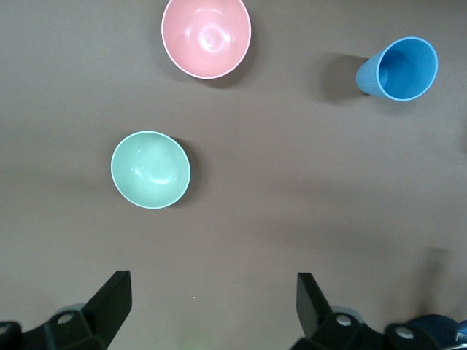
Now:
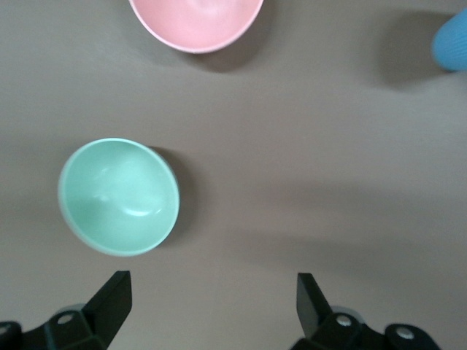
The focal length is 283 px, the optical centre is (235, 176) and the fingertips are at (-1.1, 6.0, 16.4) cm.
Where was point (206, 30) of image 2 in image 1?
[211, 62]
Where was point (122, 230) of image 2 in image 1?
[147, 192]
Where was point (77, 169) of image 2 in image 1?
[123, 150]
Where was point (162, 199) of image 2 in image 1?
[176, 173]
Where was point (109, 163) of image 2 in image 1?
[142, 147]
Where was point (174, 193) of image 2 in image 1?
[188, 169]
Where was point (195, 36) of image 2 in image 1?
[203, 66]
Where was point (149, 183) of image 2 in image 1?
[169, 162]
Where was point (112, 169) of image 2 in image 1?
[144, 151]
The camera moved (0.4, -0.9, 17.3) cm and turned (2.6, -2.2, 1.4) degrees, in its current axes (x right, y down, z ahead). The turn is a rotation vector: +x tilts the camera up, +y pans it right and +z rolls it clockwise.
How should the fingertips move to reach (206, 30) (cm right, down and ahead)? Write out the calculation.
In image 1: (211, 62)
Lens distortion: small
Without the rotation = (211, 62) rotated by (-2.6, 2.2, -1.4) degrees = (220, 77)
Disparity in y = 77 - 30 = 47 px
Pixels from centre = 77 - 176 = -99 px
Depth = (focal length * move down - pixels from centre * move ahead) / disparity = (283 * (-0.9) - (-99) * 17.3) / 47 = (-254.7 - (-1712.7)) / 47 = 1458 / 47 = 31.0 cm
Right of the camera = (x - centre x) * depth / focal length = (206 - 235) * 31.0 / 283 = -3.2 cm
Down from the camera = (y - centre y) * depth / focal length = (30 - 176) * 31.0 / 283 = -16.0 cm
Offset = (right, down, depth) - fingertips = (-3.2, -16.0, 31.0) - (-1.1, 6.0, 16.4) = (-2.1, -22.0, 14.6) cm
Between the fingers? no
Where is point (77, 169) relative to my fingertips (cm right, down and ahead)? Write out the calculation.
In image 1: (123, 150)
Lens distortion: small
Without the rotation = (123, 150) rotated by (-2.6, 2.2, -1.4) degrees = (135, 166)
Disparity in x = 135 - 77 = 58 px
Pixels from centre = 135 - 235 = -100 px
Depth = (focal length * move right - pixels from centre * move ahead) / disparity = (283 * 0.4 - (-100) * 17.3) / 58 = (113.2 - (-1730)) / 58 = 1843.2 / 58 = 31.8 cm
Right of the camera = (x - centre x) * depth / focal length = (77 - 235) * 31.8 / 283 = -17.8 cm
Down from the camera = (y - centre y) * depth / focal length = (169 - 176) * 31.8 / 283 = -0.8 cm
Offset = (right, down, depth) - fingertips = (-17.8, -0.8, 31.8) - (-1.1, 6.0, 16.4) = (-16.7, -6.8, 15.4) cm
Between the fingers? no
